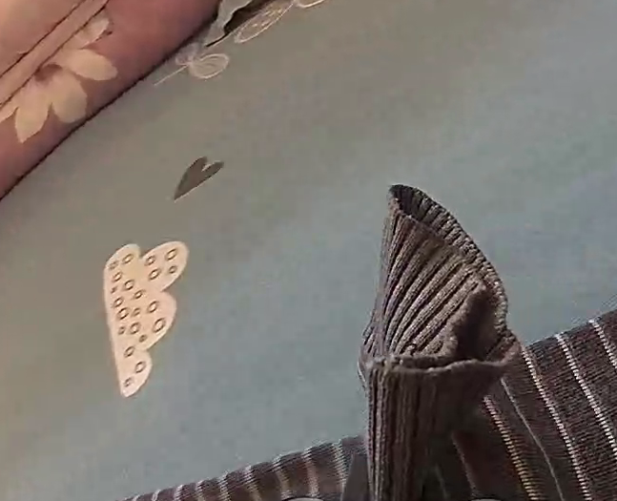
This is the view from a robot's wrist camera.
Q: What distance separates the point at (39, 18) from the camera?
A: 65 centimeters.
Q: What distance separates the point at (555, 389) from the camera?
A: 21 centimeters.
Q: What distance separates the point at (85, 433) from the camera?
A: 38 centimeters.
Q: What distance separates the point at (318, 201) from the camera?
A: 40 centimeters.
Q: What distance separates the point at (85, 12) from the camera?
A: 67 centimeters.
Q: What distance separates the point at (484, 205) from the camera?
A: 32 centimeters.
